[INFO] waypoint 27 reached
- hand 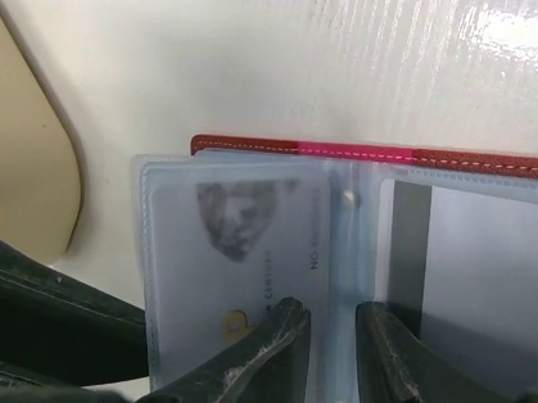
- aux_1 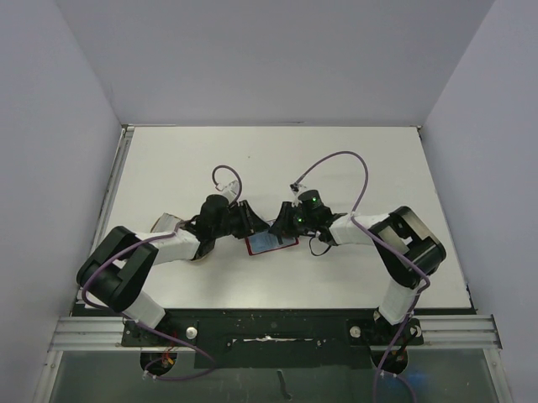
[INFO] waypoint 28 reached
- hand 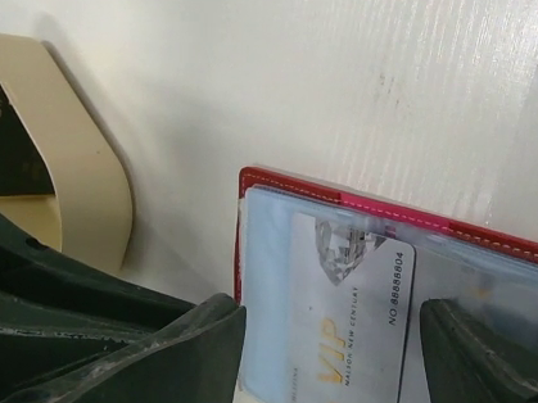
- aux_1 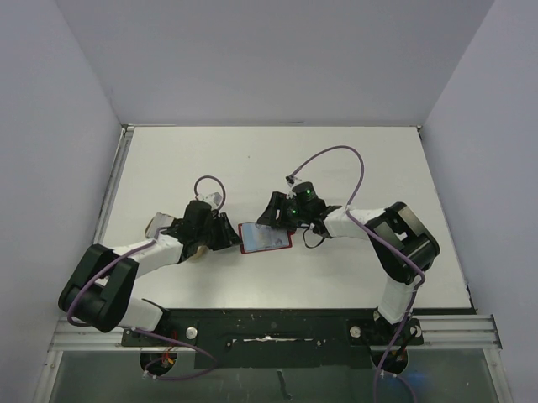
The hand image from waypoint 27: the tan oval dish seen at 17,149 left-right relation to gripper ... left
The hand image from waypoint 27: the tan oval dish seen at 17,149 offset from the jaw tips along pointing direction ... 11.4 centimeters
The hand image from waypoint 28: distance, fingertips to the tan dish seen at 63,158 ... 19.4 centimeters
